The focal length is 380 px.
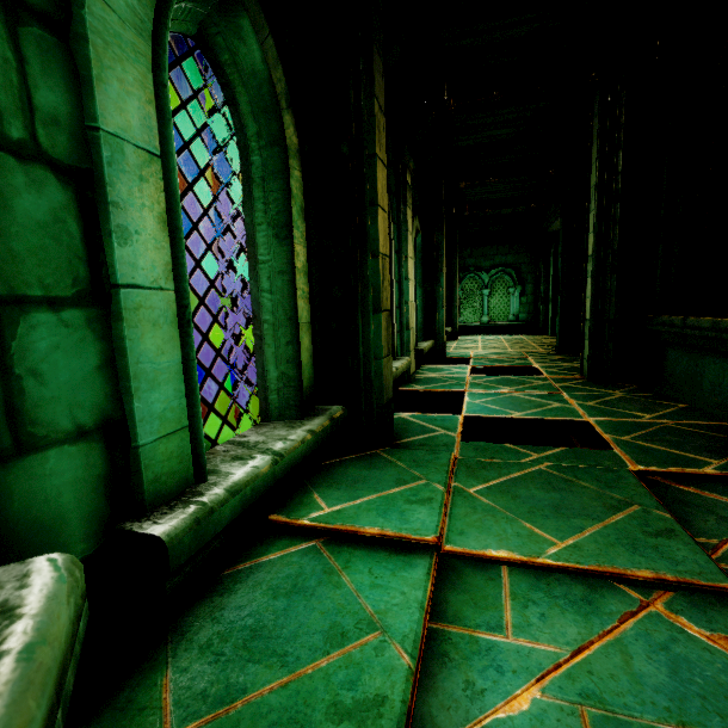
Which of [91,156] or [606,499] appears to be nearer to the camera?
[91,156]

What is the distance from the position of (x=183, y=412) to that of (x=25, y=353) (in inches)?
20.1

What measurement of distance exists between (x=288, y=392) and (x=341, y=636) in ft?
4.03

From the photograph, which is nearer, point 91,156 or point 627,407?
point 91,156

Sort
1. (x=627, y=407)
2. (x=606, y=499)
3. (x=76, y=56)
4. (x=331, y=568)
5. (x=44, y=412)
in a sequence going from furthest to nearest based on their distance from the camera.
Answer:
(x=627, y=407) → (x=606, y=499) → (x=331, y=568) → (x=76, y=56) → (x=44, y=412)

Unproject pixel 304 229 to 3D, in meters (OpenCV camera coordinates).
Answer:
(-0.35, -0.80, 2.27)

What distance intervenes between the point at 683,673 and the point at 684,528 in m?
0.87

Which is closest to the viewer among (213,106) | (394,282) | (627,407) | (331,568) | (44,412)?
(44,412)

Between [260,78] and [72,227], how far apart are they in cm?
133

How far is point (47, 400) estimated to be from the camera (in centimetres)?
94

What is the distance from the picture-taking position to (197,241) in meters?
13.1

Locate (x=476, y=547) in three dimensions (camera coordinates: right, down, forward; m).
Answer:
(0.50, 0.81, 1.67)

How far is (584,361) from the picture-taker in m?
5.39

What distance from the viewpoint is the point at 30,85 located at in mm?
908

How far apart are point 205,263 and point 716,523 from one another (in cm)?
1391

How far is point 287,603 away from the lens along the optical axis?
1398mm

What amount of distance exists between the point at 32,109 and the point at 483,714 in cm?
190

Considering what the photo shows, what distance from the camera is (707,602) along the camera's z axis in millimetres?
1370

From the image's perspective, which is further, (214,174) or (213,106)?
(214,174)

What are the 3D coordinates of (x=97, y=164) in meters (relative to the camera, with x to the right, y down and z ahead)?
(-0.73, -0.55, 1.05)

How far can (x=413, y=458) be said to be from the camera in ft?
8.48

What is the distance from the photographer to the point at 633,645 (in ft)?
4.00

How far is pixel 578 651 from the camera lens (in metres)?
1.20
